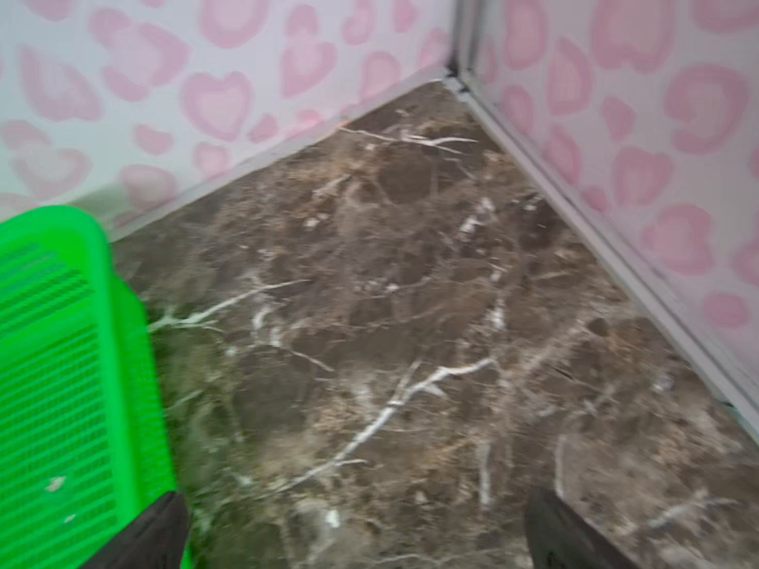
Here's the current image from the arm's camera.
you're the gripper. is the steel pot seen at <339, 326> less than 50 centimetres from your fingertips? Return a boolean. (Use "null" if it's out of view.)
null

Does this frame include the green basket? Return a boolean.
True

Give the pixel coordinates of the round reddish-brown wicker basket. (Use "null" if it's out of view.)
null

